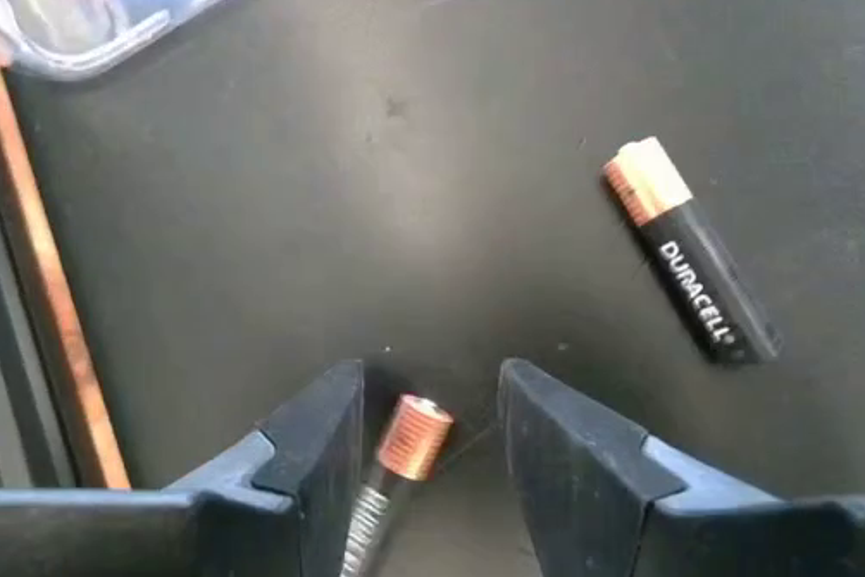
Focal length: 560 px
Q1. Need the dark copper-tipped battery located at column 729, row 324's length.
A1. 44 mm.

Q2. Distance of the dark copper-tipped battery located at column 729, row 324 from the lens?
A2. 96 mm.

